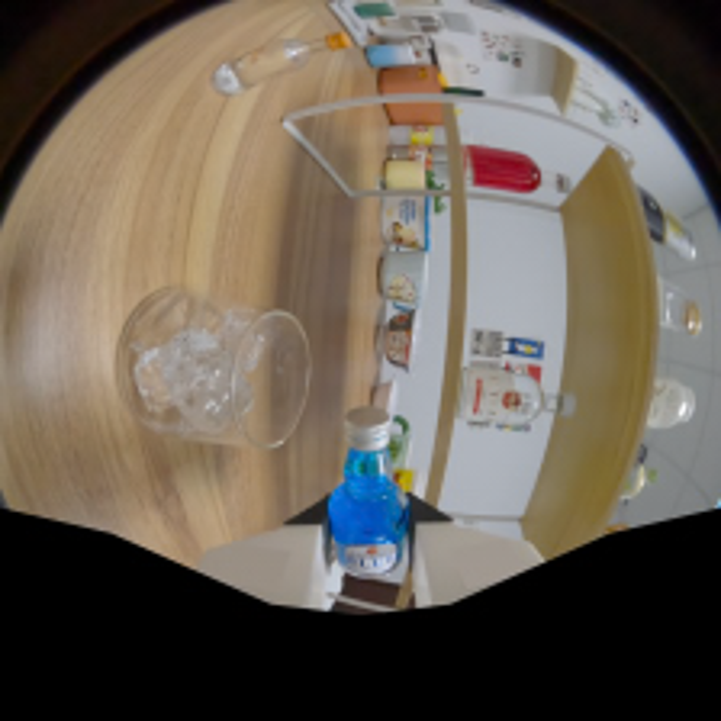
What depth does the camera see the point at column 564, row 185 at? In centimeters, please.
14.5 cm from the camera.
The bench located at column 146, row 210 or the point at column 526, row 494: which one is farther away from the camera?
That's the point at column 526, row 494.
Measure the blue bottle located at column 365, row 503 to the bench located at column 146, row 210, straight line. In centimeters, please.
About 18.0 cm.
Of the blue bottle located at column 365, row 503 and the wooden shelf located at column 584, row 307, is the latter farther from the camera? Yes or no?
yes
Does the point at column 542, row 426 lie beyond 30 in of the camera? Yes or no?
yes
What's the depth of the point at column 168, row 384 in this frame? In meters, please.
Maybe 0.102 m.
